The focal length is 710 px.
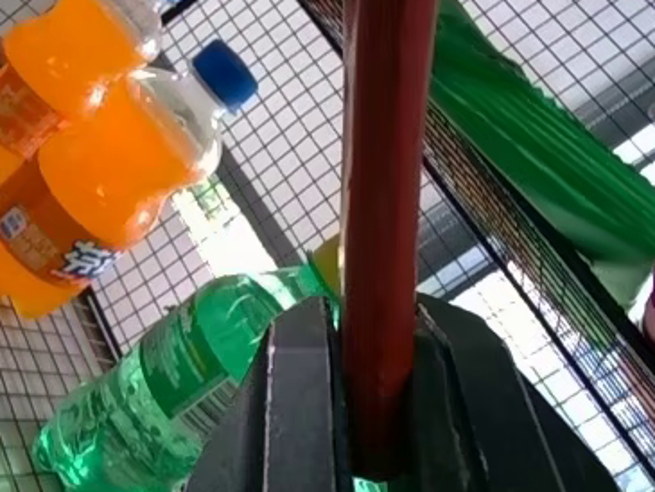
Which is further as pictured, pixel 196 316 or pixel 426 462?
pixel 196 316

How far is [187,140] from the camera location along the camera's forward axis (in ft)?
1.023

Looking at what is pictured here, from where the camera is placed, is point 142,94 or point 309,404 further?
point 142,94

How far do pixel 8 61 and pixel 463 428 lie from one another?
35.8cm

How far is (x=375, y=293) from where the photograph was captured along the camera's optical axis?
0.233ft

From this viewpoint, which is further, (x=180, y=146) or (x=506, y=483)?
(x=180, y=146)

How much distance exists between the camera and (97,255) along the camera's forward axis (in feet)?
1.061

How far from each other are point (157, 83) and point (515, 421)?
26.8 cm

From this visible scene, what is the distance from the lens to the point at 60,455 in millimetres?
286

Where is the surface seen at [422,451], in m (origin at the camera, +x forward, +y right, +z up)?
(0.069, 0.009, -0.020)

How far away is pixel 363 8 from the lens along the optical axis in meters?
0.065

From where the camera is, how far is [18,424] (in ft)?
0.974

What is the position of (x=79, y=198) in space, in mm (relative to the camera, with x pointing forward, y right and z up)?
(308, -110, 21)

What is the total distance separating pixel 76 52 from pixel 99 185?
0.093m

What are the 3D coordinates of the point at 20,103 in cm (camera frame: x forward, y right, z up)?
(36.1, -16.1, 7.5)

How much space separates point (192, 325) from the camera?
266 mm

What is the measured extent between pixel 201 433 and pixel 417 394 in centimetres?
20.6

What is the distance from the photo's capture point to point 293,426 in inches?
2.66

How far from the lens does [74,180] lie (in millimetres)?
307

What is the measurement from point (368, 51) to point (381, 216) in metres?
0.015

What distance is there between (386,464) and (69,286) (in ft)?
0.943
